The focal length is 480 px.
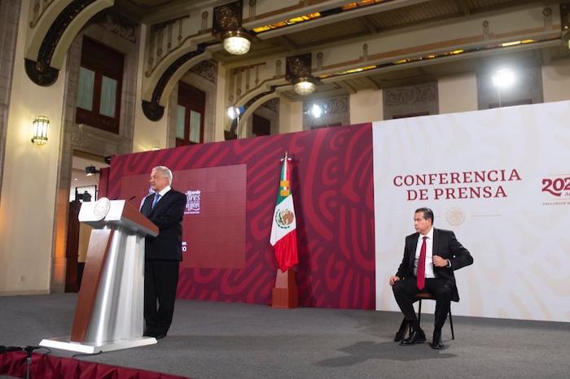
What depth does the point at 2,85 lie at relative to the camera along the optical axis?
7.11 meters

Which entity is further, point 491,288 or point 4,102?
point 4,102

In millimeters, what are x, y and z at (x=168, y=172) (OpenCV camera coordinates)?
(-881, -133, 3660)

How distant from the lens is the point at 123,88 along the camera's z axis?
9.21m

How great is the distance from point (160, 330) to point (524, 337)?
2856mm

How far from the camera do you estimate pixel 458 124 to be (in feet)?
18.4

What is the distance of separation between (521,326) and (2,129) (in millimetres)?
7159

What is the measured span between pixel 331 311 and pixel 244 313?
3.47ft

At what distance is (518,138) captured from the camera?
5340mm

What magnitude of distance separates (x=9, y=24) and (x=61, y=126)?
5.48 feet

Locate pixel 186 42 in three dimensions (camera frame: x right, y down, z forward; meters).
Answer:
(-1.89, -2.81, 9.23)

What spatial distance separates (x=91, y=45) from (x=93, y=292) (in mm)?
6945

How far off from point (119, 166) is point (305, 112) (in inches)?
249

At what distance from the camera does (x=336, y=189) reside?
20.3 ft

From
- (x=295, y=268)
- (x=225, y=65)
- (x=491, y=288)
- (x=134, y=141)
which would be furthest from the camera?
(x=225, y=65)

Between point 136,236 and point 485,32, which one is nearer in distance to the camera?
point 136,236

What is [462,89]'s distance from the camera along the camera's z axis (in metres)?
11.2

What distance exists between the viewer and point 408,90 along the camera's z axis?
38.6 ft

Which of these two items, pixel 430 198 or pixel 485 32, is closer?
pixel 430 198

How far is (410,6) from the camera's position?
8.98 metres

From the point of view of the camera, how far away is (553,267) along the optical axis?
502 centimetres

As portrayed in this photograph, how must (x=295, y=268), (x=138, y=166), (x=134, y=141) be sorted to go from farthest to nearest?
(x=134, y=141) → (x=138, y=166) → (x=295, y=268)

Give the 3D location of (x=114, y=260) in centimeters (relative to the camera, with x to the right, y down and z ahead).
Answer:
(-110, 46, 310)
